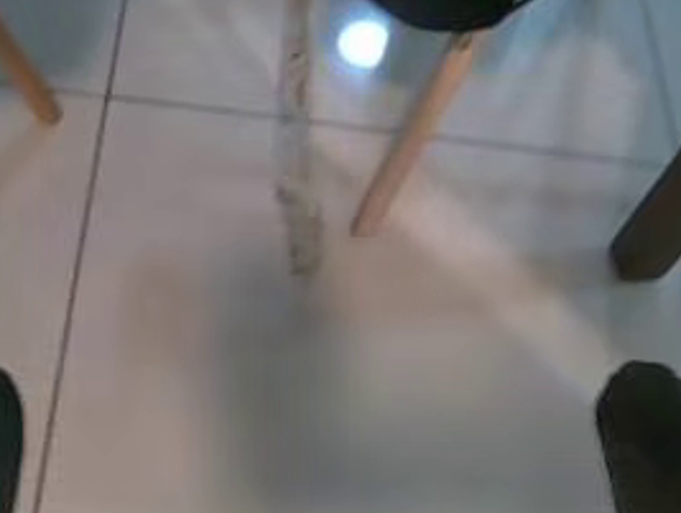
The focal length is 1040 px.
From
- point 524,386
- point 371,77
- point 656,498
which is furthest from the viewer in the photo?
point 371,77

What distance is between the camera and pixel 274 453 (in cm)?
78.3

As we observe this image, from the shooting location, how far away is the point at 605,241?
94.6cm

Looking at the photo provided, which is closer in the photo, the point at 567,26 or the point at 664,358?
the point at 664,358

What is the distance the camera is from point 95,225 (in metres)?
0.848

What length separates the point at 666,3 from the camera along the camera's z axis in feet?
3.705

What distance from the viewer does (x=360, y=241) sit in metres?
0.895

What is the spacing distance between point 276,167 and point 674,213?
329 millimetres

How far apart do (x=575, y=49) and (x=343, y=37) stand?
0.775ft

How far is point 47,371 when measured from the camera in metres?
0.775

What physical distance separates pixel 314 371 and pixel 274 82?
0.294 metres

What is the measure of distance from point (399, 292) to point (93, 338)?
0.255 metres

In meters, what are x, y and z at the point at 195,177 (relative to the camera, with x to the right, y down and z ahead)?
(-0.126, -0.068, 0.896)

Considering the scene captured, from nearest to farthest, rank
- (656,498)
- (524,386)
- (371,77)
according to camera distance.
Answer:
(656,498) → (524,386) → (371,77)

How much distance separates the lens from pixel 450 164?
958 millimetres

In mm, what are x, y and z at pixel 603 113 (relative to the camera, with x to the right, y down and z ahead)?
(248, -136, 1028)

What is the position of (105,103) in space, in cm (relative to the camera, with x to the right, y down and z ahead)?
(-21.0, -13.6, 91.8)

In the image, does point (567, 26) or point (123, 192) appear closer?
point (123, 192)

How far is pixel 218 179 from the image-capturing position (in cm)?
89.9

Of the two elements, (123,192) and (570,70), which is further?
(570,70)

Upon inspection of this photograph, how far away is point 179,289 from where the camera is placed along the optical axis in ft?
2.741

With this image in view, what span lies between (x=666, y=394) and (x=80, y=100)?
868mm

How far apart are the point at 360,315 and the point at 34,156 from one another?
307 mm
